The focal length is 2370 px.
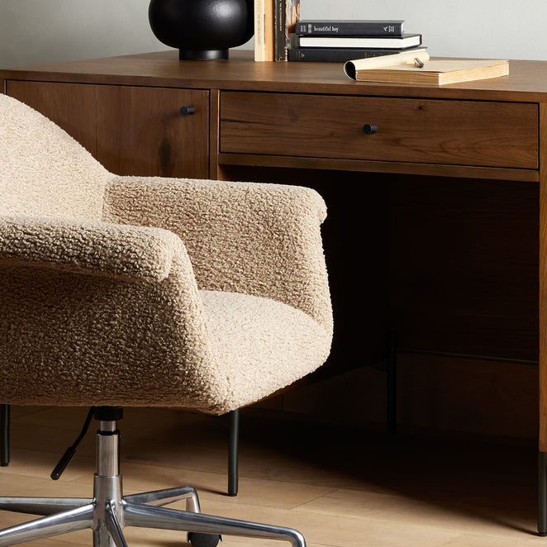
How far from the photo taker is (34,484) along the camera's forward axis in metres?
4.34

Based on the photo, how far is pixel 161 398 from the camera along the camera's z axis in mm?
3072

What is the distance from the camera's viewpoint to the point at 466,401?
194 inches

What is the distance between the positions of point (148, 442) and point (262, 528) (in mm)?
1522

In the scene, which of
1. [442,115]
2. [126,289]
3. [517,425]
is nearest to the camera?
[126,289]

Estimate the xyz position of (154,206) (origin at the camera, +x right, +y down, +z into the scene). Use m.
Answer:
(-0.20, -0.11, 3.88)

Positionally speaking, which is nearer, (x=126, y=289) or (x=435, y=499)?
(x=126, y=289)

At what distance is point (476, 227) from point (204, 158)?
0.86 m

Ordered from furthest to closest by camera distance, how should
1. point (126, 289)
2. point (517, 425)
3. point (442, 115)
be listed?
point (517, 425)
point (442, 115)
point (126, 289)

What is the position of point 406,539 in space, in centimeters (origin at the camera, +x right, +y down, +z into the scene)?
(22, 43, 387)

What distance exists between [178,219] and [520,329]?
1214mm

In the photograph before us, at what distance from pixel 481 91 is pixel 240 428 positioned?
4.92 ft

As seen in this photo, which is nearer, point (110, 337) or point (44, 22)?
point (110, 337)

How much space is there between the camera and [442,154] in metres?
3.83

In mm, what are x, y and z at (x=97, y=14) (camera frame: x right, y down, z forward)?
(-403, -591, 5420)

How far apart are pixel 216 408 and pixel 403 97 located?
3.01 ft

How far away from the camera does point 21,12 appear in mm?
5567

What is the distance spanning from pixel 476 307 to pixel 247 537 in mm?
1442

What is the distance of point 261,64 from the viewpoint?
4.56 metres

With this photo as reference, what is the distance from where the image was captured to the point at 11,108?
3.81 meters

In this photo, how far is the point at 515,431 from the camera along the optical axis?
4.84 metres

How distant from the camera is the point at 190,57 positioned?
4731mm

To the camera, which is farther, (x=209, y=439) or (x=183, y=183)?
(x=209, y=439)
